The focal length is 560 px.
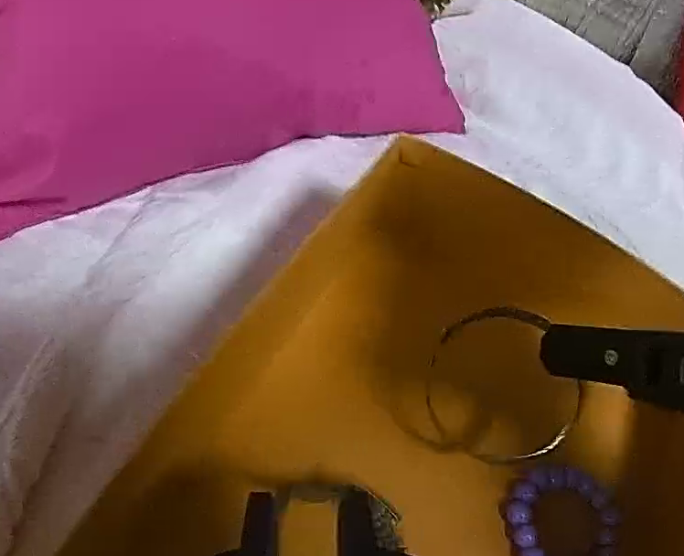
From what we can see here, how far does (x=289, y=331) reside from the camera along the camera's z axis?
229mm

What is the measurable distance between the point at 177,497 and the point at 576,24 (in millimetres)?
1066

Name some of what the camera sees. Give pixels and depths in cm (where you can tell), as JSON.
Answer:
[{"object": "purple bracelet", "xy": [563, 529]}, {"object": "orange box", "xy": [348, 305], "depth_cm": 25.5}]

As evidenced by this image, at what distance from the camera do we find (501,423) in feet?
0.745

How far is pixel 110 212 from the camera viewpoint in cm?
27.0

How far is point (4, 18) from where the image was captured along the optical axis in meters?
0.211

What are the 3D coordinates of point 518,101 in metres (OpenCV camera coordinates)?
(0.183, -0.187, 0.544)

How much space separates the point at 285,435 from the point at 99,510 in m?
0.090

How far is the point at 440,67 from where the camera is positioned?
44.7 cm

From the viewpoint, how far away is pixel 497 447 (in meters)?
0.218

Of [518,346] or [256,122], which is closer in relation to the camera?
[518,346]

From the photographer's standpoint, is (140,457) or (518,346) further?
(518,346)

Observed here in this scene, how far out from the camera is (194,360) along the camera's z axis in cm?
22.1

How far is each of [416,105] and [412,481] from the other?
30.0 centimetres

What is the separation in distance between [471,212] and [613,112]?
1.345ft

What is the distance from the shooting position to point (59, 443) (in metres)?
0.182

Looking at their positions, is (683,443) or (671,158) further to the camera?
(671,158)

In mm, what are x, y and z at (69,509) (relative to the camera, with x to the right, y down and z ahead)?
(-95, 79, 168)
